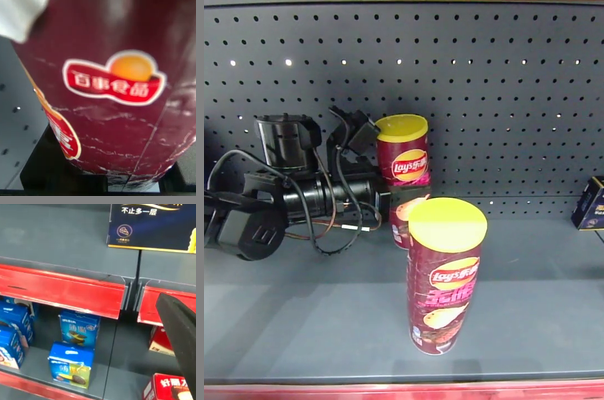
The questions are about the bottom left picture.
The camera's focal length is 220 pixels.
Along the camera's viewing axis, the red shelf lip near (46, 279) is 25.8 centimetres out.
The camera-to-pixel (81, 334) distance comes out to 58.7 centimetres.
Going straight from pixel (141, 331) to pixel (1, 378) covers 42.6 centimetres.
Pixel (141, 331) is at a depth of 68.2 centimetres.
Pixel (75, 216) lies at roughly 33.6 centimetres from the camera.
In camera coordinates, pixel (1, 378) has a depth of 57.8 centimetres.
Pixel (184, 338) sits 10.3 centimetres from the camera.
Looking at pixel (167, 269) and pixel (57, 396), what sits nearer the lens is pixel (167, 269).
